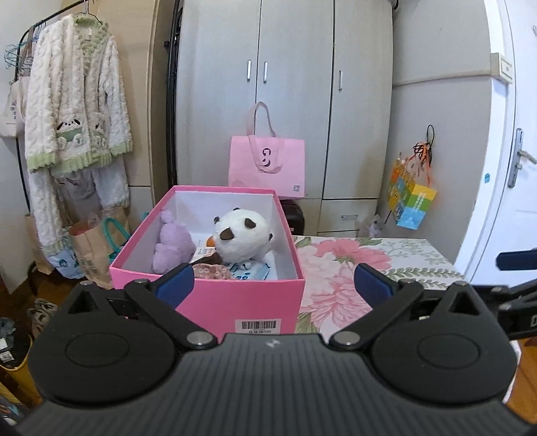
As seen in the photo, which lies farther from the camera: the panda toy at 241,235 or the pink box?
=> the panda toy
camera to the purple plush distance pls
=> ~372 mm
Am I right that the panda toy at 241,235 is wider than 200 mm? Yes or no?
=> no
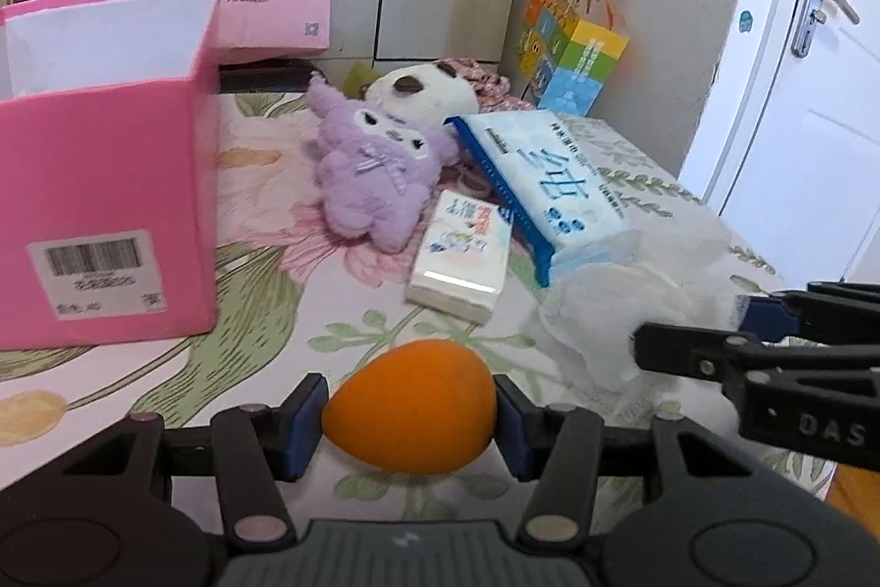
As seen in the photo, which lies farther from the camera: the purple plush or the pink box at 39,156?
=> the purple plush
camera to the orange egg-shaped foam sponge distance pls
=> ~123 mm
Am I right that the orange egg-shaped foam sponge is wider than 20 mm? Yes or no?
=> yes
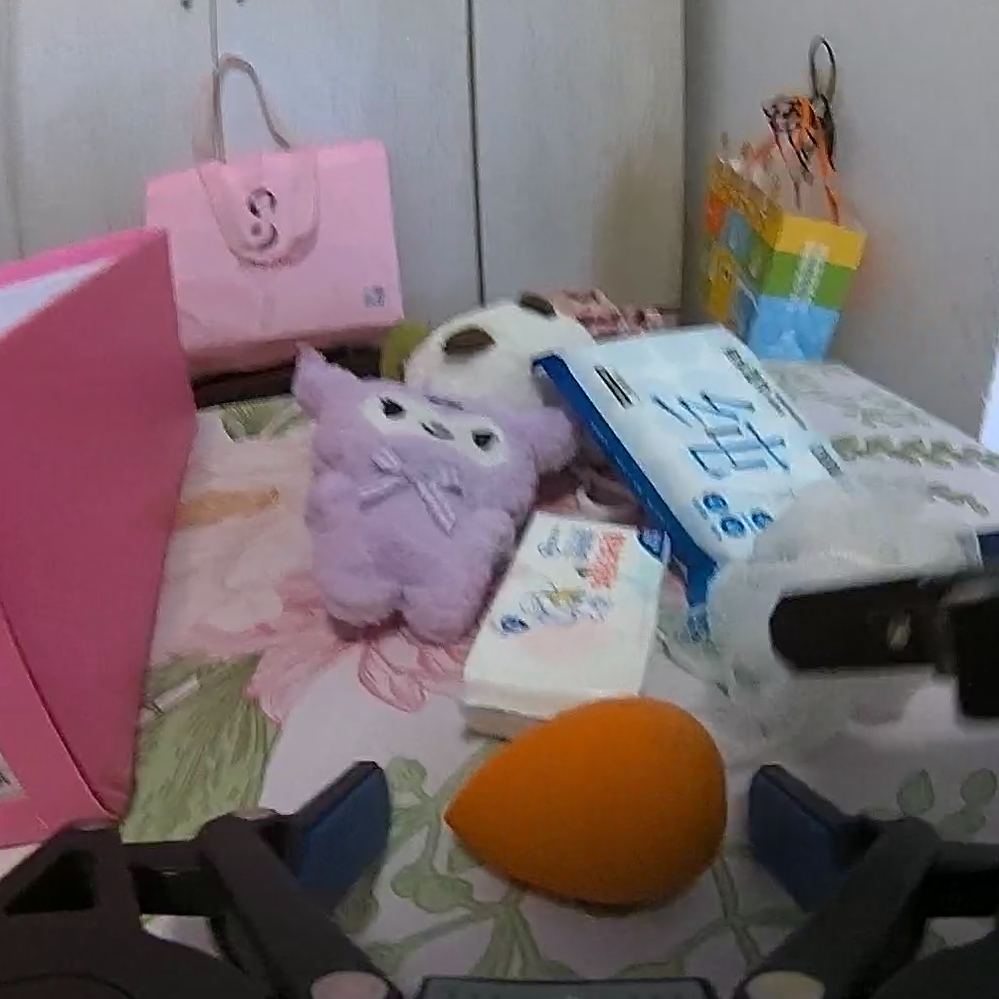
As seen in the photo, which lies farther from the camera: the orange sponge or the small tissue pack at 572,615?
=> the small tissue pack
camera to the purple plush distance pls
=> ~211 mm
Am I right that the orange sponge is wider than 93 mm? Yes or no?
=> no
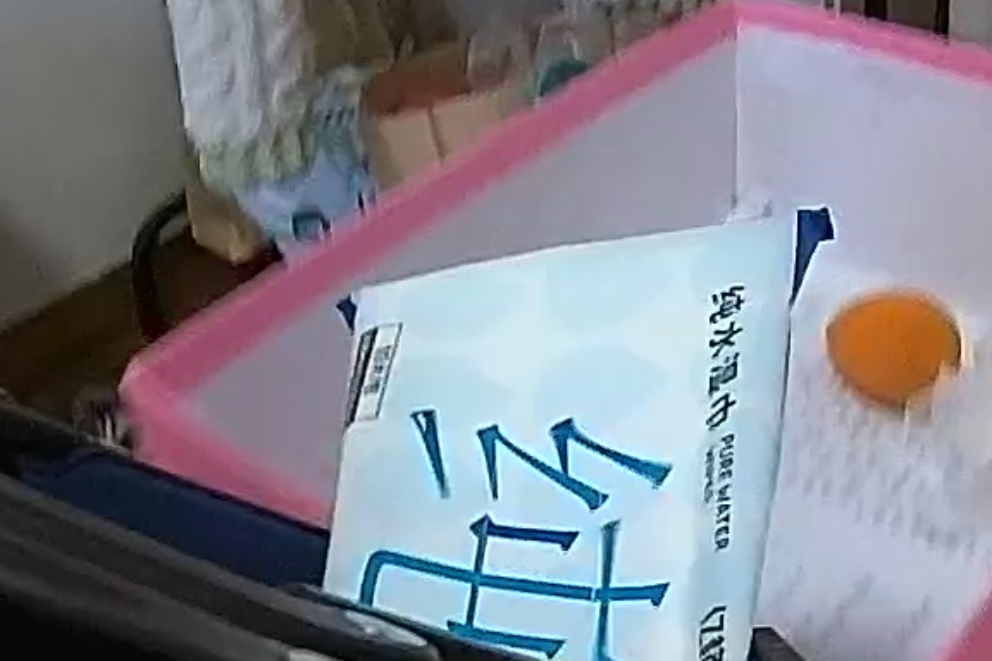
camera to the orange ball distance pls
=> ~420 mm
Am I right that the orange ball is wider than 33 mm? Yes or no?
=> yes
